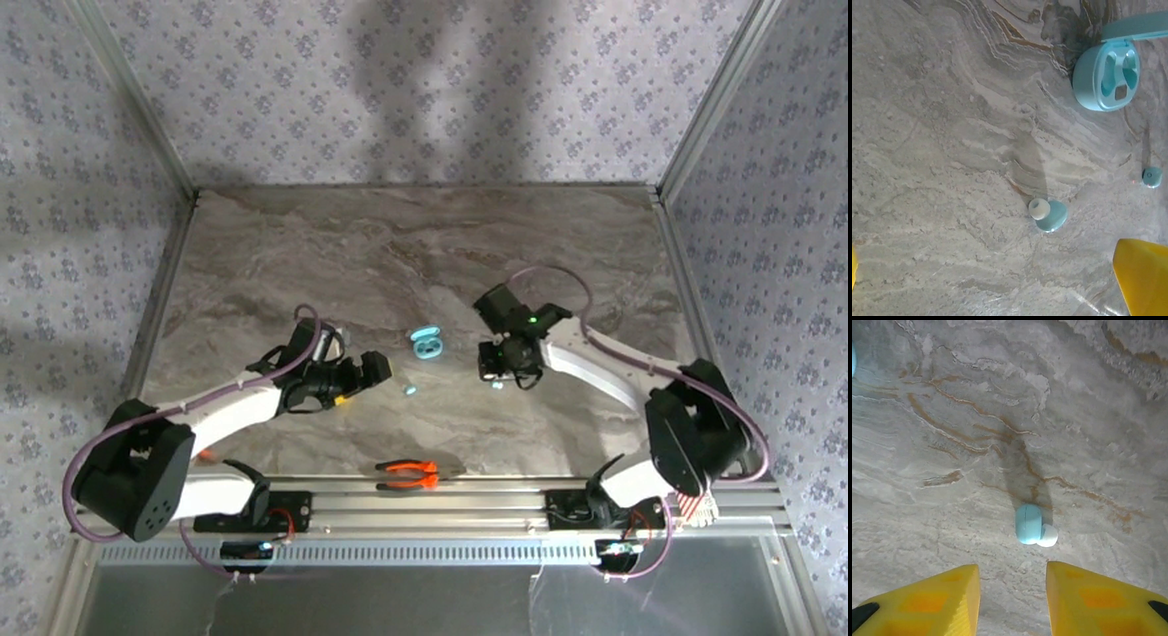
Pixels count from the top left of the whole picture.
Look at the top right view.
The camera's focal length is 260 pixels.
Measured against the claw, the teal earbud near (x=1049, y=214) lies right.
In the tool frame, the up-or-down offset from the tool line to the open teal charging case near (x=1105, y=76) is 5cm up.
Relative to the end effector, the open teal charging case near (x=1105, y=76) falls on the right.
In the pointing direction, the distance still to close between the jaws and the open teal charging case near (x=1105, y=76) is 9cm.
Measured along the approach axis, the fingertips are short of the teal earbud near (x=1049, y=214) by 5cm.
